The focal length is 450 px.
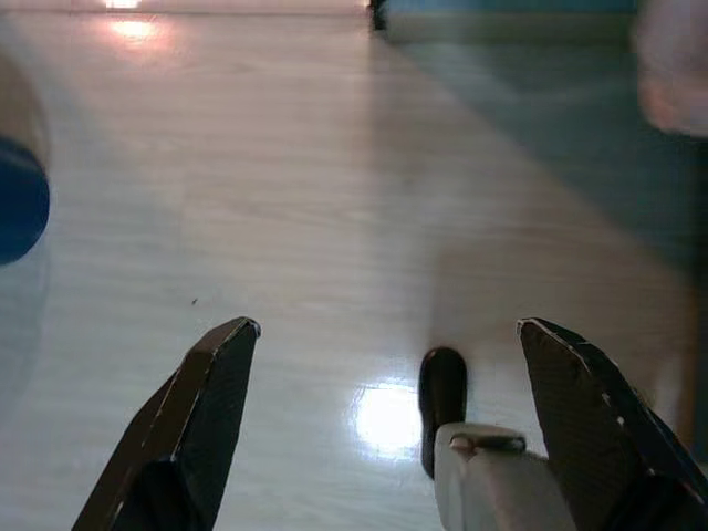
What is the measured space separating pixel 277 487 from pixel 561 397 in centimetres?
60.9

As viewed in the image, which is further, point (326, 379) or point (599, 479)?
point (326, 379)

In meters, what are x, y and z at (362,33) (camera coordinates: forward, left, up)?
(0.641, -0.006, 0.329)

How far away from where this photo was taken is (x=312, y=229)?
0.62 m

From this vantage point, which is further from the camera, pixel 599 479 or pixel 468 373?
pixel 468 373

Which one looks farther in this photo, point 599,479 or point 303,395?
point 303,395

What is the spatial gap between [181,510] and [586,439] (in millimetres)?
70

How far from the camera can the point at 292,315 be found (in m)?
0.62

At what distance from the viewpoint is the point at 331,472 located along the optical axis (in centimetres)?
60.9

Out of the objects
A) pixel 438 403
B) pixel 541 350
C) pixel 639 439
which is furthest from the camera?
pixel 438 403

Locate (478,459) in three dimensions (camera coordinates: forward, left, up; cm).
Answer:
(24.5, -6.6, -10.7)

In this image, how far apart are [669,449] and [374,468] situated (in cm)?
59.8

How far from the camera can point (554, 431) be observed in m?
0.09

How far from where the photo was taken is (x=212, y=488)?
0.08 metres

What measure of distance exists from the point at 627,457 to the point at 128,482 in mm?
73

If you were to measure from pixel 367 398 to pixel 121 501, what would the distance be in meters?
0.57

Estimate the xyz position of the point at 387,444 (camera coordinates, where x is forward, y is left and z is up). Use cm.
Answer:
(61.1, -4.0, -24.4)

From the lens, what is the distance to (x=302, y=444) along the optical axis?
2.005 ft

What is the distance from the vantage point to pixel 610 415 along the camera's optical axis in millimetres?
73

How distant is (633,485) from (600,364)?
2.2cm

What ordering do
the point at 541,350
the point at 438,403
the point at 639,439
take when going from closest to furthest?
1. the point at 639,439
2. the point at 541,350
3. the point at 438,403

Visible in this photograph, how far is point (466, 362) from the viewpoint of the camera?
0.61 metres

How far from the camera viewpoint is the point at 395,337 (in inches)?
24.08
